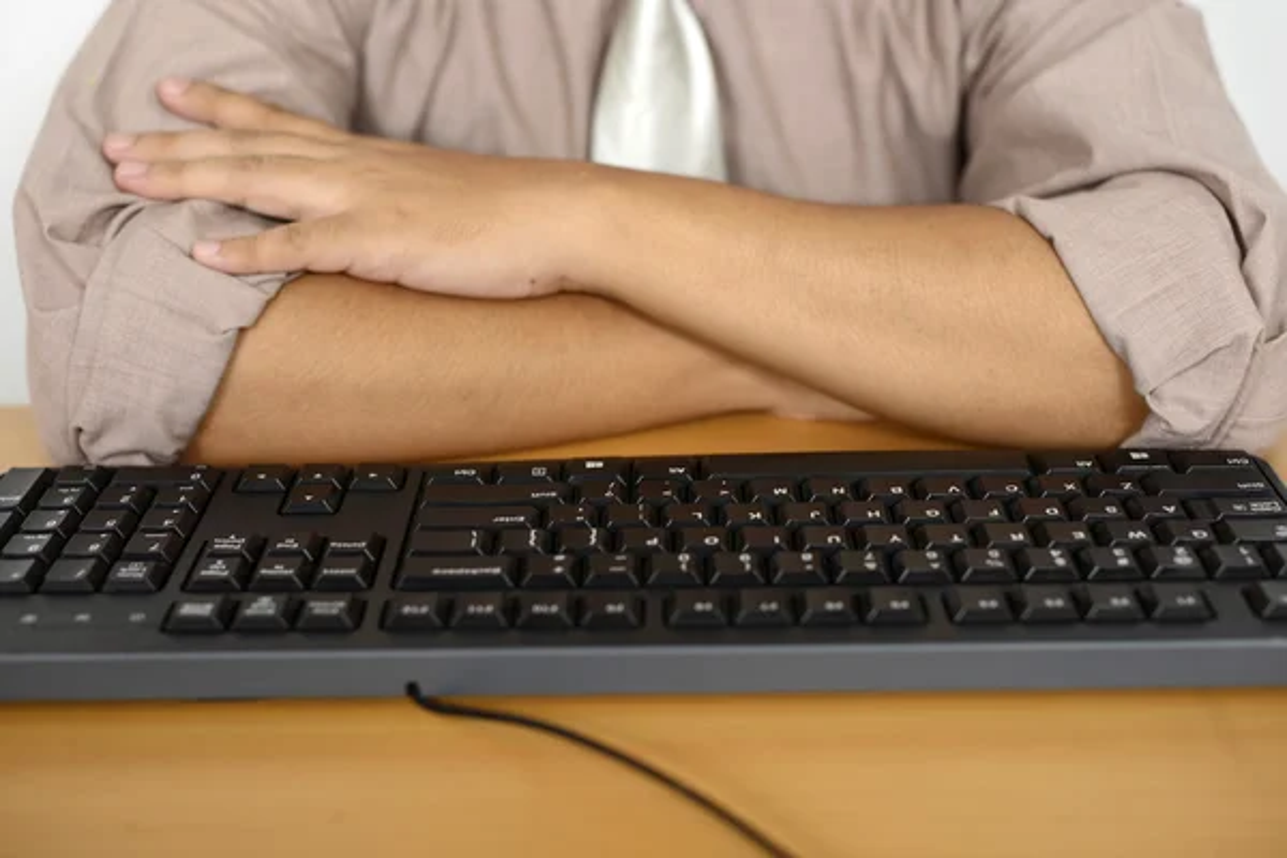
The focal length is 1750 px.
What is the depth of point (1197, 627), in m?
0.53
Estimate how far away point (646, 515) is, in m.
0.57
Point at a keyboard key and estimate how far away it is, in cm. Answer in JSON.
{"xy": [1208, 483], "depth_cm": 58.2}
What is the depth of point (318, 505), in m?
0.58
